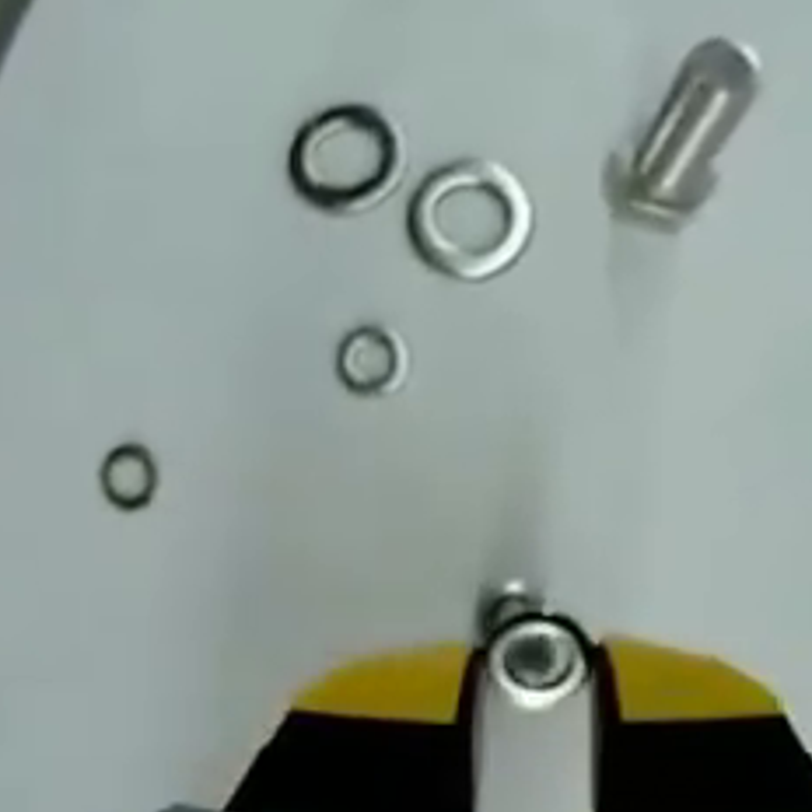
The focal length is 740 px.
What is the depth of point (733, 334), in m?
0.210
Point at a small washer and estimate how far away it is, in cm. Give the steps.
Location: (460, 180)
Edges: (411, 220), (530, 220)
Size in the image = 530 - 411 = 119 px
Real size ≈ 3.4 cm
Distance from the camera = focal length * real size / size in the image = 740 * 3.4 / 119 = 21.1 cm
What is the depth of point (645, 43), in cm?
23.4
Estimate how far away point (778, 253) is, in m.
0.218
